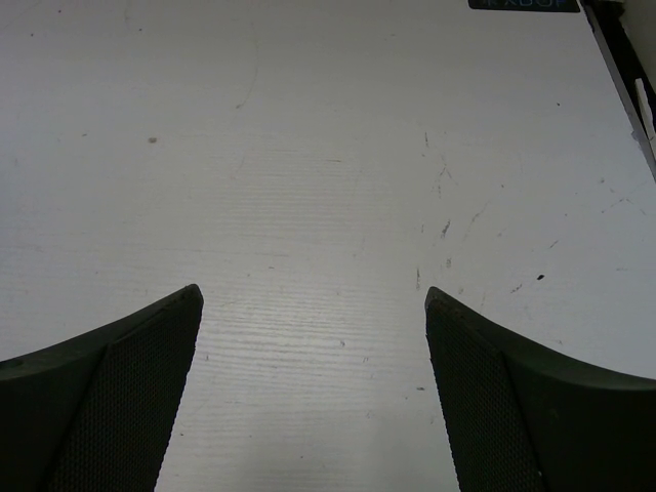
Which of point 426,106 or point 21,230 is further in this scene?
point 426,106

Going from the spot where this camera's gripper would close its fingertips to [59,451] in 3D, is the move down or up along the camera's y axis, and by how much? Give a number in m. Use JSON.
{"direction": "down", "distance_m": 0.020}

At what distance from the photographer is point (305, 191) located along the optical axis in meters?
0.29

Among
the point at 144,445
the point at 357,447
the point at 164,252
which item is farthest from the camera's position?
the point at 164,252

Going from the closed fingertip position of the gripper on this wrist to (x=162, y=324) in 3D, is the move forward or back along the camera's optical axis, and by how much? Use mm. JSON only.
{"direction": "back", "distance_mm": 33}

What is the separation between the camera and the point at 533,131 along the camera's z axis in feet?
1.06

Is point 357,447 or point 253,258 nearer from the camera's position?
point 357,447

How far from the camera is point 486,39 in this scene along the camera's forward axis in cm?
37.3

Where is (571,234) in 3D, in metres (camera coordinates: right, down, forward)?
(0.171, -0.013, 0.281)

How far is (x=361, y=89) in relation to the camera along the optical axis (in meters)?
0.34

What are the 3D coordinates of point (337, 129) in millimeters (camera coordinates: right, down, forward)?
(7, -98, 322)

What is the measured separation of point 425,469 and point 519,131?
10.29 inches

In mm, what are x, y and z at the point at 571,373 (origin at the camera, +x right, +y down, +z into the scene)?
(44, 22, 72)

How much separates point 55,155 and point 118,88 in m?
0.08

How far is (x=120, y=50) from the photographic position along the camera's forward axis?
1.188 feet

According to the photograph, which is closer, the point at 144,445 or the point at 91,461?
the point at 91,461

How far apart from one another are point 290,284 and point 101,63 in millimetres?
277

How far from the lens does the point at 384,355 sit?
24.2 centimetres

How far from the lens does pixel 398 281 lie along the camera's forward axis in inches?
10.38

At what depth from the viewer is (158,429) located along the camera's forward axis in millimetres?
114

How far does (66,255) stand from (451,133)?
0.30 m

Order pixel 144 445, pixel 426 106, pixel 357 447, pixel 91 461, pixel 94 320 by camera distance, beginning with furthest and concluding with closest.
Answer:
pixel 426 106 → pixel 94 320 → pixel 357 447 → pixel 144 445 → pixel 91 461

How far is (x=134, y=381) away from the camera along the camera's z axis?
0.10 metres

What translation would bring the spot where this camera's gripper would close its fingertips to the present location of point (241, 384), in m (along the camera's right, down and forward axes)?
(-0.045, 0.061, 0.084)

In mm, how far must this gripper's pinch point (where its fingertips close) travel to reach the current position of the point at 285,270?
119

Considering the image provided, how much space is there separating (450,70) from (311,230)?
20.3 centimetres

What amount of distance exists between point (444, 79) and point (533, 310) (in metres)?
0.21
